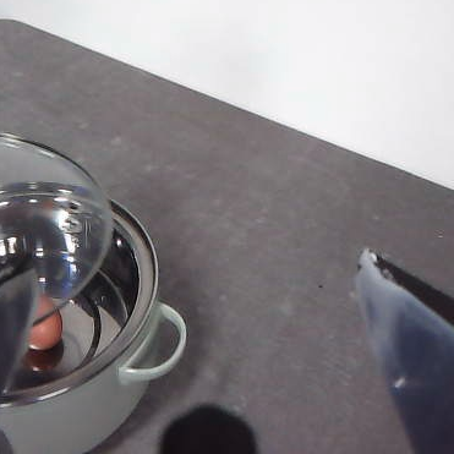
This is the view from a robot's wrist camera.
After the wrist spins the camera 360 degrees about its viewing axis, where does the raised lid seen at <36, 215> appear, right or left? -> left
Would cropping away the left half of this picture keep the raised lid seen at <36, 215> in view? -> no
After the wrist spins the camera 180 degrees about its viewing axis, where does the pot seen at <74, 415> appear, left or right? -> right
